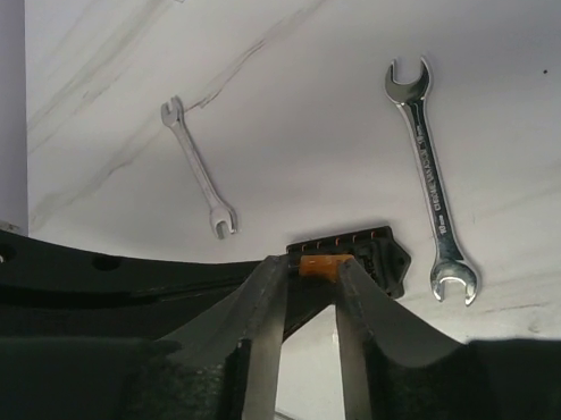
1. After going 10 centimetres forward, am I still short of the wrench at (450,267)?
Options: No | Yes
No
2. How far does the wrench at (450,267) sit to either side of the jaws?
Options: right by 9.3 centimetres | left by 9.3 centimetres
right by 9.3 centimetres
